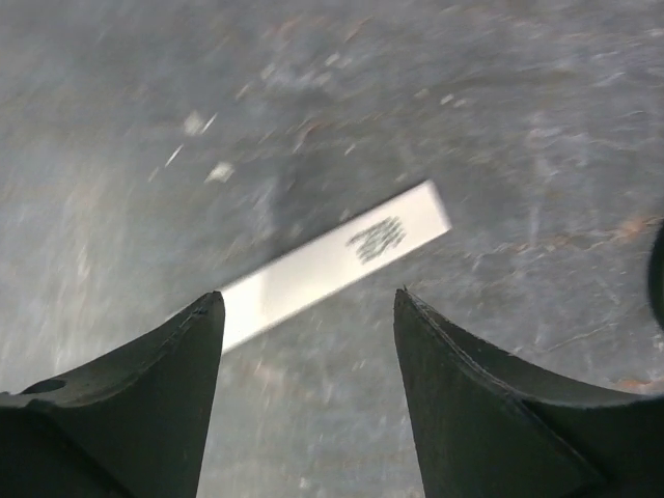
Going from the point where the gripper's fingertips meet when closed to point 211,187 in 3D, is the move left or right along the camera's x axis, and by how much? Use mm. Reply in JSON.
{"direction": "left", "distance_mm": 50}

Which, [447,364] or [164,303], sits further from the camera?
[164,303]

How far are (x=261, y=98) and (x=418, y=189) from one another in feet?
0.296

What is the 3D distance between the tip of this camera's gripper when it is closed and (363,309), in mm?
96

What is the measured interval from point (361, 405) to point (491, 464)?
191mm

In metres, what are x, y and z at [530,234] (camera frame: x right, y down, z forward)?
(0.110, -0.008, 0.252)

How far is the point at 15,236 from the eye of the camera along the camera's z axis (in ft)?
0.655

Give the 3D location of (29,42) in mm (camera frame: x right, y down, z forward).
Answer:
(-131, -90, 187)

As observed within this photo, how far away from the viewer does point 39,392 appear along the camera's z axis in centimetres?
6.8

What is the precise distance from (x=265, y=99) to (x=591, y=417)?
0.642 ft

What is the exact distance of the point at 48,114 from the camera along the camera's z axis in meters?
0.193

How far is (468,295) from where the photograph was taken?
0.825 feet

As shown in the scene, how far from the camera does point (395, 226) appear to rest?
0.233 meters

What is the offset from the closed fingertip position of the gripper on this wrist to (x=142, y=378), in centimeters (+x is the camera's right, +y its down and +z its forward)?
(-2.5, 0.5, -7.2)

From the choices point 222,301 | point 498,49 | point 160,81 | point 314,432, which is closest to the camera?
point 222,301

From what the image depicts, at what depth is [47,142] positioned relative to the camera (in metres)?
0.195

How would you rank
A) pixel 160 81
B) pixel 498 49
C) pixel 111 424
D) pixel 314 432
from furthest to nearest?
pixel 314 432 > pixel 498 49 > pixel 160 81 > pixel 111 424

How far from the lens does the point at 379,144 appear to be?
0.226 m

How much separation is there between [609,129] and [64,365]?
31.1 cm

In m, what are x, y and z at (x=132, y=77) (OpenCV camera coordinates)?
(-0.090, -0.078, 0.197)

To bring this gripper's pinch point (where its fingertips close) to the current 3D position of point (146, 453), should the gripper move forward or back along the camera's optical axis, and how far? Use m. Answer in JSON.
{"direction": "back", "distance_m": 0.072}

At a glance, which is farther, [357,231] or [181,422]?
[357,231]

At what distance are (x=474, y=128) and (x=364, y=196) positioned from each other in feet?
0.221

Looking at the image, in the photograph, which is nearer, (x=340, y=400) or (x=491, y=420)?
(x=491, y=420)

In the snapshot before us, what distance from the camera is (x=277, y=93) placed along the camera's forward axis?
0.211 meters

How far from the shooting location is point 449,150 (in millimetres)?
233

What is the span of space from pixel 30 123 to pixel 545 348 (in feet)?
0.963
